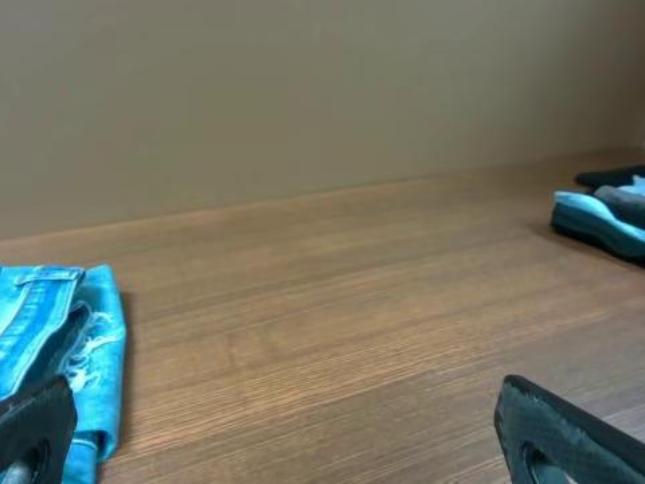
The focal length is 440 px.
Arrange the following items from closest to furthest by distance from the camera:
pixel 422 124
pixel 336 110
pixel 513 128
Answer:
pixel 336 110
pixel 422 124
pixel 513 128

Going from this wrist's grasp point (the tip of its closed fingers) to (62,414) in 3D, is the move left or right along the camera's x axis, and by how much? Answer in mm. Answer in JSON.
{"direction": "left", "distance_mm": 46}

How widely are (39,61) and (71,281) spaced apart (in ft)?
0.90

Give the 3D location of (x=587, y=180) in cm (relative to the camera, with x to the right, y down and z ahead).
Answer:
(43.1, -10.0, 74.0)

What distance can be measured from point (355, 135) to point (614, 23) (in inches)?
19.78

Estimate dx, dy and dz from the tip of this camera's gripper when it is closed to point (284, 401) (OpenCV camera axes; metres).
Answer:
(-0.021, 0.083, 0.225)

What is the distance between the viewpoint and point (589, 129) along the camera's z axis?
871 mm

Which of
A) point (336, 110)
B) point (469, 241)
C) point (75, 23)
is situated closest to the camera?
point (75, 23)

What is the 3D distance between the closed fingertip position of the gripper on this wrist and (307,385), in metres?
0.25

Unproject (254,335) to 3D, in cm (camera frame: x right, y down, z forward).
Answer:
(-6.0, 8.2, 38.2)

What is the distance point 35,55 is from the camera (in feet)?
1.48

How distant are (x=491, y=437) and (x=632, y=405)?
0.384 ft

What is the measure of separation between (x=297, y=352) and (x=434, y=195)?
404 millimetres

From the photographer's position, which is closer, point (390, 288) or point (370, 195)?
point (390, 288)

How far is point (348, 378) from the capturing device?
1.127 ft

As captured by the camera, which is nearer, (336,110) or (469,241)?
(469,241)

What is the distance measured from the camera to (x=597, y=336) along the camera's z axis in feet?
1.32

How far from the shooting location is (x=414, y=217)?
0.61m

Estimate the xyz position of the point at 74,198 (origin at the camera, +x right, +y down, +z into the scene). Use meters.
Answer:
(-0.318, -0.056, 0.535)

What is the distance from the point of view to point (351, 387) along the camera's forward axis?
335mm

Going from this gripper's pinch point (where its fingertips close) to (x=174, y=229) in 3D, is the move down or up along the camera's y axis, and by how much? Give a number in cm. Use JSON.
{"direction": "up", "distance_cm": 5.1}

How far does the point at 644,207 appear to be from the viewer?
1.851ft

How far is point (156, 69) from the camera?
50.9cm

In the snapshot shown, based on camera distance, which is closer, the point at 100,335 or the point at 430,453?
the point at 430,453

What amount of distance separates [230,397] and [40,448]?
25.4cm

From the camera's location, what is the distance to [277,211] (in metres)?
0.61

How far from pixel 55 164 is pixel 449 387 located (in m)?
0.50
